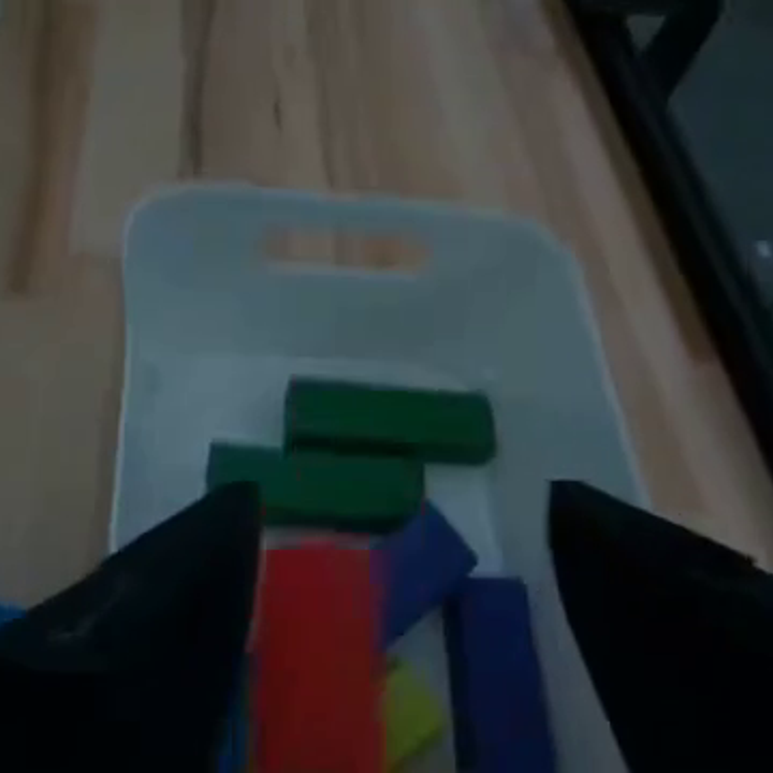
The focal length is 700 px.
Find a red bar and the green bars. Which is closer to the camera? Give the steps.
Red bar: pixel (316, 623), depth ≈ 19.0 cm
Green bars: pixel (378, 439), depth ≈ 24.6 cm
Compare the depths: 19.0 < 24.6
Answer: red bar
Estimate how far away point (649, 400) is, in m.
0.305
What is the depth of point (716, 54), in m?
2.198
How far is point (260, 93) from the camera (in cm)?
35.9
